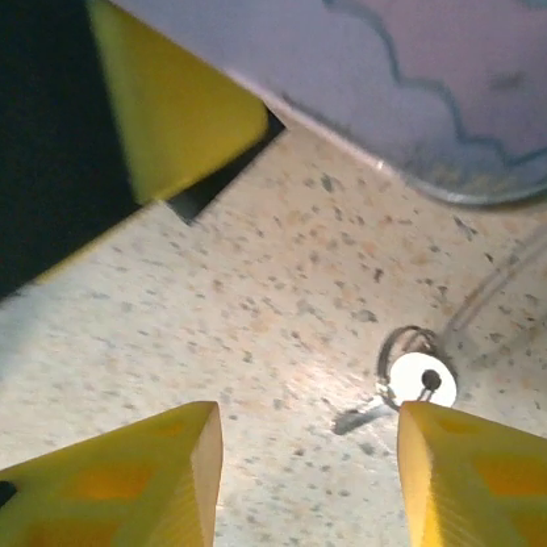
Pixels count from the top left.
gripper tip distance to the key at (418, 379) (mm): 49
